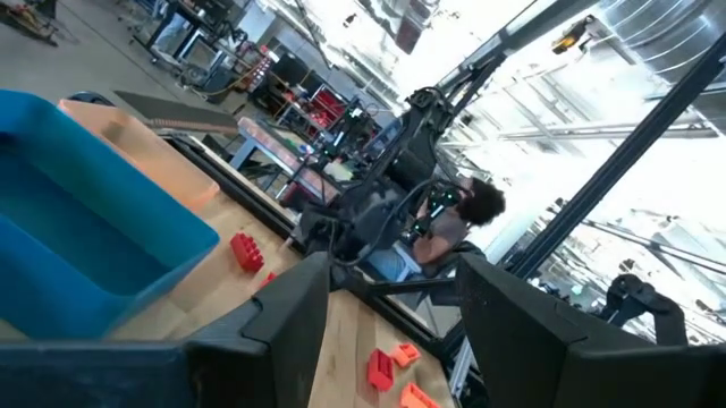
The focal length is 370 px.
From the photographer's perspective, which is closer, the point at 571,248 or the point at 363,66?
the point at 571,248

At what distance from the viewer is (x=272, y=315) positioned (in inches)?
2.67

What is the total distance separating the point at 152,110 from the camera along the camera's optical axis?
142.20 inches

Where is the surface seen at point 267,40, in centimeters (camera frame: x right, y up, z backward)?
(-128.1, 218.3, -476.4)

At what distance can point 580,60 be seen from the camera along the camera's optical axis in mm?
3392

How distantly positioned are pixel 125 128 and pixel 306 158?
1404 mm

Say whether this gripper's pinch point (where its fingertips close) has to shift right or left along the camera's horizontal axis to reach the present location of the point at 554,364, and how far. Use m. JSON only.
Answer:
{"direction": "right", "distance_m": 0.021}

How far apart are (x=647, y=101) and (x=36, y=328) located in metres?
4.094

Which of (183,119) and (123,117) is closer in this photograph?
(123,117)

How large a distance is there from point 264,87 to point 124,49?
5.903ft

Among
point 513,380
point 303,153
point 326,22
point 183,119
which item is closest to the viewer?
point 513,380

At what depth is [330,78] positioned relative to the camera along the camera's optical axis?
483.5 centimetres

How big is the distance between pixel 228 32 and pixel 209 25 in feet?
0.841

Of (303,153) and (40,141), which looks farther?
(303,153)

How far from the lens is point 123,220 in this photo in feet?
1.350

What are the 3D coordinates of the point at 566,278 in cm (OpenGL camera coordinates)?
(225.0, -79.1, -408.3)

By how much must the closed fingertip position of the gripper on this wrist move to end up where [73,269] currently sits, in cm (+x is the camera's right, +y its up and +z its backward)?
(-20.1, -2.1, -12.8)

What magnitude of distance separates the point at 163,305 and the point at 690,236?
188.45 inches

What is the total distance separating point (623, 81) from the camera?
10.489ft

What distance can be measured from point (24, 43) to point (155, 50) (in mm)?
2023

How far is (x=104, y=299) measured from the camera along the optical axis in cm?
24.3

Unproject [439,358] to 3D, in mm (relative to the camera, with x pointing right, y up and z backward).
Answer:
(160, -326, -789)

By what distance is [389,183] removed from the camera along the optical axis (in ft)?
1.774

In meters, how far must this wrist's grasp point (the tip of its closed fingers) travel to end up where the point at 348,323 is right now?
0.558

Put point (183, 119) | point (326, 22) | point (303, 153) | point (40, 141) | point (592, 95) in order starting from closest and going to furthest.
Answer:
point (40, 141), point (303, 153), point (592, 95), point (183, 119), point (326, 22)

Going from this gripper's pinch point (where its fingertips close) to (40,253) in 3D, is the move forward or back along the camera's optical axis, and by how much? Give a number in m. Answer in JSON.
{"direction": "forward", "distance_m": 0.126}

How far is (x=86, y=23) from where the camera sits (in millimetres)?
4454
